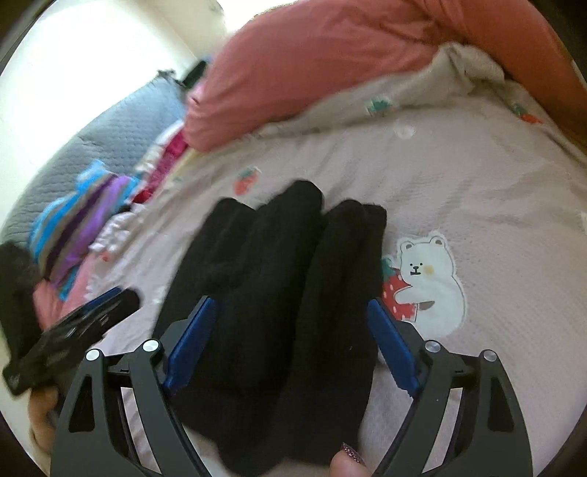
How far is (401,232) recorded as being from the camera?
187 millimetres

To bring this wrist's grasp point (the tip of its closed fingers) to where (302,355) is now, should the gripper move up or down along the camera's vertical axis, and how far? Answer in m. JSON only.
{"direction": "down", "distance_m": 0.033}

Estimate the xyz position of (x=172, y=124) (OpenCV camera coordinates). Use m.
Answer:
(-0.877, -0.854, 1.326)

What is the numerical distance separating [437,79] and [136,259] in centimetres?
73.9

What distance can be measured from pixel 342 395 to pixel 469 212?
18.1 centimetres

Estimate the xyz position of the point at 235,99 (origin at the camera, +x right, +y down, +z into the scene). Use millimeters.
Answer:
(-119, -299, 397)

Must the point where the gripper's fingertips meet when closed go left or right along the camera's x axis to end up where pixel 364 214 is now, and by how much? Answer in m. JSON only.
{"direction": "right", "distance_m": 0.057}

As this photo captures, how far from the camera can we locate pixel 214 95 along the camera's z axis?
418mm

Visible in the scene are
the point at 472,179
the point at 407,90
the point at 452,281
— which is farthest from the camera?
the point at 407,90

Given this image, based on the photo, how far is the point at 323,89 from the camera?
1.074ft

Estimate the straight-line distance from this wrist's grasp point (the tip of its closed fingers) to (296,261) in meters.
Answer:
0.034

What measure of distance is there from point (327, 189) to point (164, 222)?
41.8cm

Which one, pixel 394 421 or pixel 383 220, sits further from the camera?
pixel 383 220

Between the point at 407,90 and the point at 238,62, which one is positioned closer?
the point at 407,90

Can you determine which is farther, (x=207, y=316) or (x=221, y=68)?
(x=221, y=68)

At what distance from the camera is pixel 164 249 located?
0.421 meters

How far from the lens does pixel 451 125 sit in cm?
22.0

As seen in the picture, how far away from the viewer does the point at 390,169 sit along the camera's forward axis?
0.775 feet

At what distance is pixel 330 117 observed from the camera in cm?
33.7

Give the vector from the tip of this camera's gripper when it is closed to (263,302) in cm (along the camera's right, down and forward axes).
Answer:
(-2.0, 0.3, 1.2)

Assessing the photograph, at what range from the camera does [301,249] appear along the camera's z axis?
16.0 cm

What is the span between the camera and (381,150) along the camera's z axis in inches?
10.30

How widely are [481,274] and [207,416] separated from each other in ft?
0.774

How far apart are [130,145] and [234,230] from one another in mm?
1365

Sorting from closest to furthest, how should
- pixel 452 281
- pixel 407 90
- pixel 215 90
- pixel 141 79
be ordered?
1. pixel 452 281
2. pixel 407 90
3. pixel 215 90
4. pixel 141 79

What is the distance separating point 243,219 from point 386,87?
0.292m

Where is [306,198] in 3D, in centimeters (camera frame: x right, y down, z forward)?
(1.2, -3.5, 18.5)
